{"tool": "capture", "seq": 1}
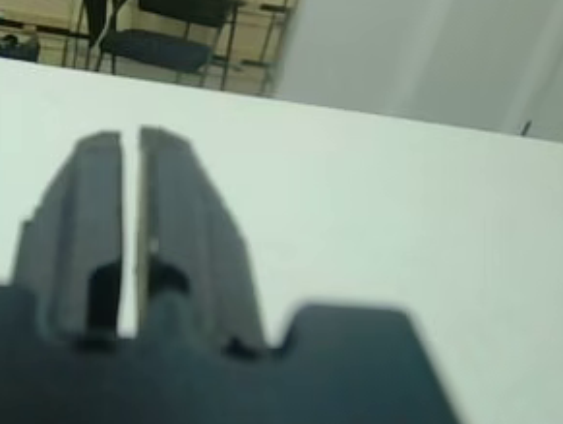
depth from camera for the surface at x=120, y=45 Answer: Roughly 2.45 metres
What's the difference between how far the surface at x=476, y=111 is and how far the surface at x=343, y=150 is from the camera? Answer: Roughly 2.02 metres
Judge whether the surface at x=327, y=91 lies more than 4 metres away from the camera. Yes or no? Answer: No
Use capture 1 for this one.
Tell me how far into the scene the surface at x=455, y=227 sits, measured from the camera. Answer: Roughly 0.44 metres
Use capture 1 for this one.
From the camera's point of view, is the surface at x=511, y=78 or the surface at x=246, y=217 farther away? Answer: The surface at x=511, y=78
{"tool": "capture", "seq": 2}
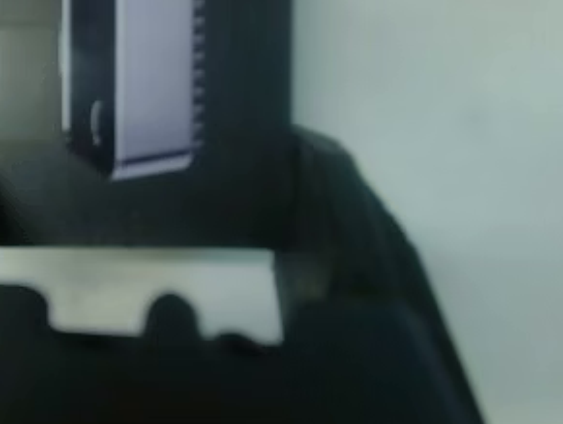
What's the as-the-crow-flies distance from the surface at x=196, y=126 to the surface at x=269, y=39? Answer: Roughly 0.02 metres
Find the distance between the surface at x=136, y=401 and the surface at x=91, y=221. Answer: Roughly 0.05 metres
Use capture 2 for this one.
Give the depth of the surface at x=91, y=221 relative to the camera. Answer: Roughly 0.09 metres
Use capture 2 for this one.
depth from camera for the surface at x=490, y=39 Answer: Roughly 0.14 metres
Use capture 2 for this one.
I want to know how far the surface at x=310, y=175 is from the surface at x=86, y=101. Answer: Roughly 0.04 metres
